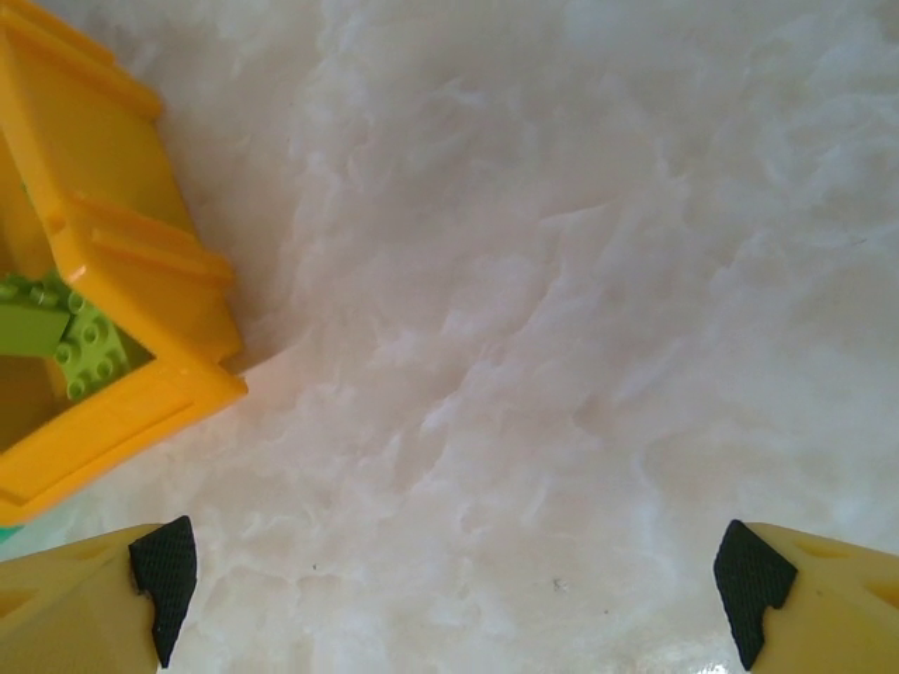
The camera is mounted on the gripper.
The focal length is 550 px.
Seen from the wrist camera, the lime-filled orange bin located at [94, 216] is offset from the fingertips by 11 centimetres to the left.
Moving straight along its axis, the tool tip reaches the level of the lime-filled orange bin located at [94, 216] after 10 centimetres.
